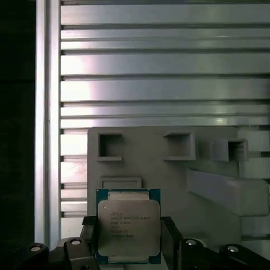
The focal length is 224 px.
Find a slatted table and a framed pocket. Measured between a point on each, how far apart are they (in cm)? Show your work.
Slatted table: pixel (161, 84), depth ≈ 33.4 cm
Framed pocket: pixel (121, 182), depth ≈ 30.6 cm
Difference across the image ≈ 15.3 cm
Depth difference = 33.4 − 30.6 = 2.8 cm
Distance = √(difference across the image² + depth difference²) = √(15.3² + 2.8²) = 15.6 cm
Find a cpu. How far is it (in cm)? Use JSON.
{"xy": [128, 222], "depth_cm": 15.0}
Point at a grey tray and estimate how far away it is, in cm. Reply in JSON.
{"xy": [172, 169], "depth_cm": 31.7}
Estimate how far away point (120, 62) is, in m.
0.336
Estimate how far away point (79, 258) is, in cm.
9.5
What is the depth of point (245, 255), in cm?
10.2
